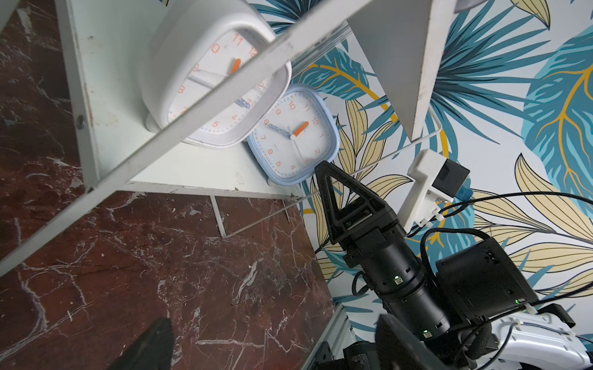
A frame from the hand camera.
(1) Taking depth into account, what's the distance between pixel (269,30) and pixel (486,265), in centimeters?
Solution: 27.4
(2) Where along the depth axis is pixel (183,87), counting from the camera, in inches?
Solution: 5.9
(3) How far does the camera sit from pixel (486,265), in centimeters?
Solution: 25.6
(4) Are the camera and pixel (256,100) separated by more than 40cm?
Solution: no
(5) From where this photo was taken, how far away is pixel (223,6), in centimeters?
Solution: 13.1
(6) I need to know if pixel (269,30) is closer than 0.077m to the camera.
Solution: no
